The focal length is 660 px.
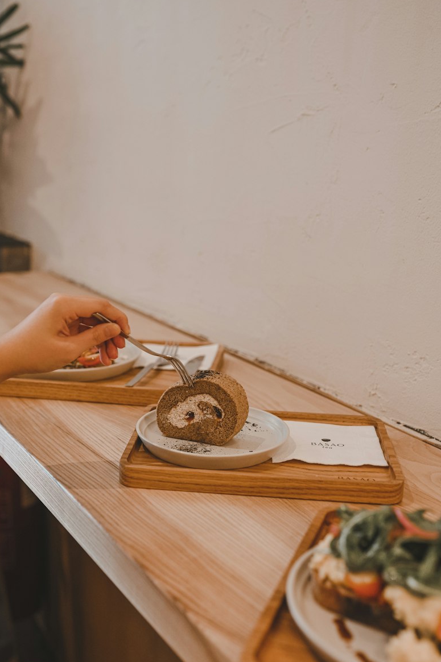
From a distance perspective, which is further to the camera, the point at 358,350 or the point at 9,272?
the point at 9,272

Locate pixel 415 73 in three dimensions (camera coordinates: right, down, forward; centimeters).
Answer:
(33, -44, 112)

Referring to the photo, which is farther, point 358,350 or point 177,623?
point 358,350

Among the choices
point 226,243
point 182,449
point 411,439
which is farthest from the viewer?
point 226,243

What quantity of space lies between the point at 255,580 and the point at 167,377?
657mm

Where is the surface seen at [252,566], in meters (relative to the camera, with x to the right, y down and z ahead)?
(0.04, 0.27, 0.74)

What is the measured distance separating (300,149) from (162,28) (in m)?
0.65

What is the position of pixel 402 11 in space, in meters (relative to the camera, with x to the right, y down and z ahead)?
(0.31, -0.55, 1.12)

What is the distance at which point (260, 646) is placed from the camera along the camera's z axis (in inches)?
23.3

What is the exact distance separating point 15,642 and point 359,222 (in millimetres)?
1335

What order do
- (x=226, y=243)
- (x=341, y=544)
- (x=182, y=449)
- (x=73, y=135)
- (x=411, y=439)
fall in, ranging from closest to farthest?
(x=341, y=544) → (x=182, y=449) → (x=411, y=439) → (x=226, y=243) → (x=73, y=135)

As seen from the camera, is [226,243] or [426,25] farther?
[226,243]

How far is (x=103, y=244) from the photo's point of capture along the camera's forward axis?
211 centimetres

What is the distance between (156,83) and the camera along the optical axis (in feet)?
5.85

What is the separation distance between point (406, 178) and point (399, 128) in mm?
90

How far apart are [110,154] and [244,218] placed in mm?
689

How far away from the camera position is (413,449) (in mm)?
1119

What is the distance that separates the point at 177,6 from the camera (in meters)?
1.67

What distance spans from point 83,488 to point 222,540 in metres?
0.22

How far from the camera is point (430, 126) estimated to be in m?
1.10

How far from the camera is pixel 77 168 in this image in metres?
2.21

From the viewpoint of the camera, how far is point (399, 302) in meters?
1.20

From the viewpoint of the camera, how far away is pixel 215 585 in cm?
70
